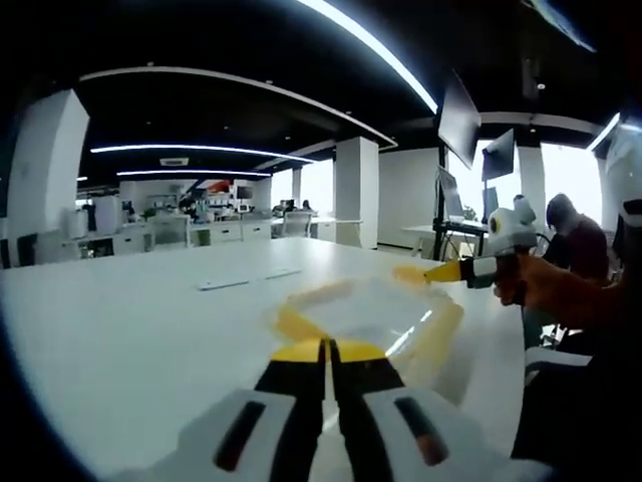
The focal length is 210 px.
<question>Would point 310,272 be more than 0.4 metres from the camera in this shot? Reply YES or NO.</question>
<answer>YES</answer>
